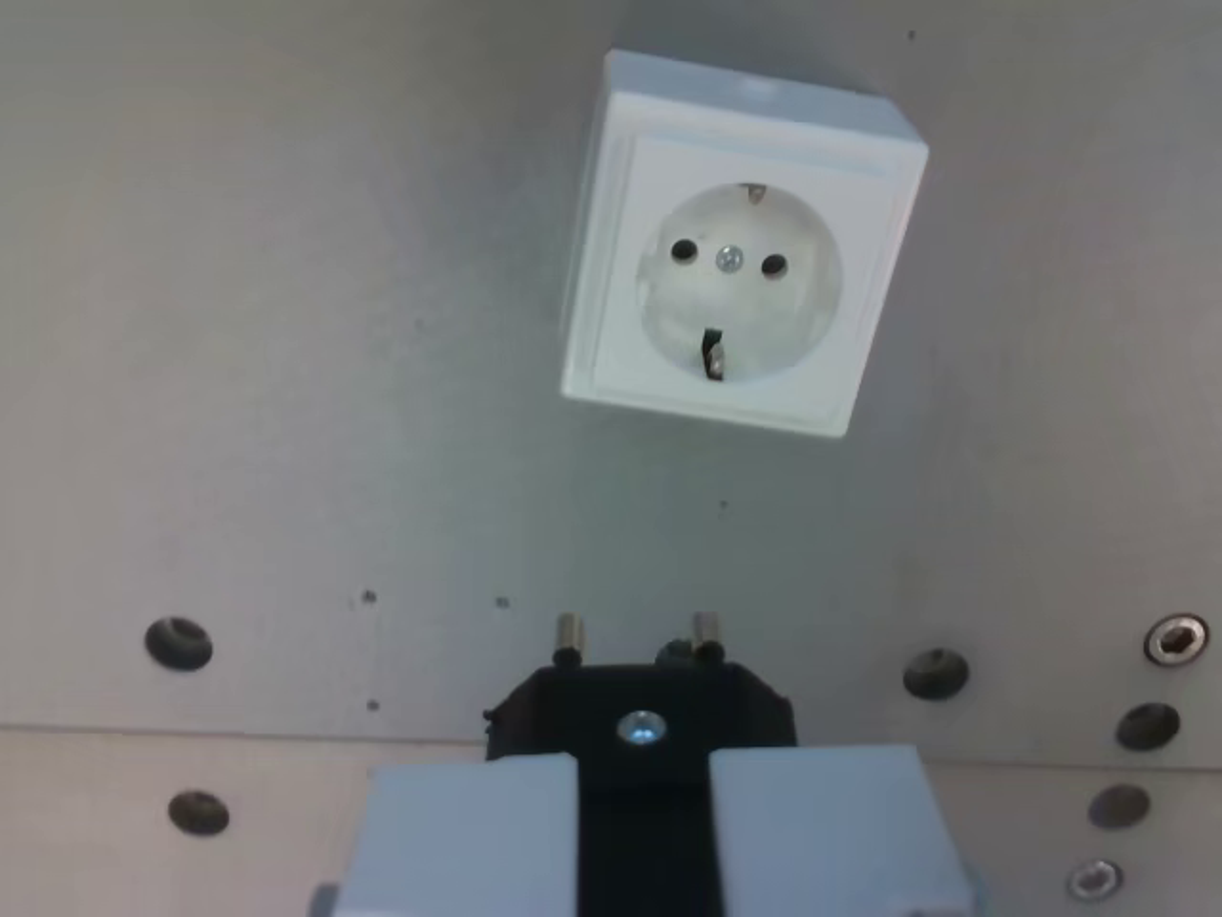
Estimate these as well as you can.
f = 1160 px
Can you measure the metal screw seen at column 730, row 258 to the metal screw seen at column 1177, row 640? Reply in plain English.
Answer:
Straight line: 179 millimeters.
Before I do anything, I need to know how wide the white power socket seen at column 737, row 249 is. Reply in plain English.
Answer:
I'd say 61 millimeters.
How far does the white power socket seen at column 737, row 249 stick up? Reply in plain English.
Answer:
It's 53 millimeters tall.
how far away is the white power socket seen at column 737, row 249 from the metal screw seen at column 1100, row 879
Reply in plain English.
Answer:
My estimate is 246 millimeters.
